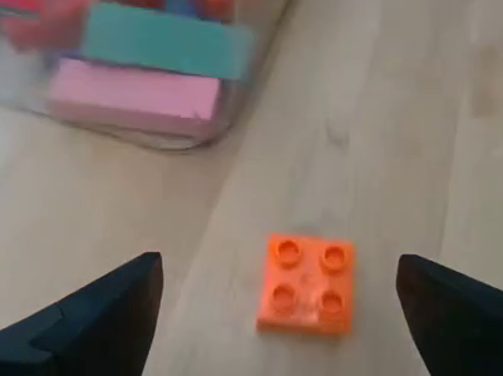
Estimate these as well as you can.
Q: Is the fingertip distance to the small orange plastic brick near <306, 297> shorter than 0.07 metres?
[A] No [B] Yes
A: [B] Yes
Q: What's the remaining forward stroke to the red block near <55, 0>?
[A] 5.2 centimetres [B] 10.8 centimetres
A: [B] 10.8 centimetres
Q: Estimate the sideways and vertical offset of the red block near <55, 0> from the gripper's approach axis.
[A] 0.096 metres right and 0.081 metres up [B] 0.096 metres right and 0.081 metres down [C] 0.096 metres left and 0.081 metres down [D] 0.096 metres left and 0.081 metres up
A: [D] 0.096 metres left and 0.081 metres up
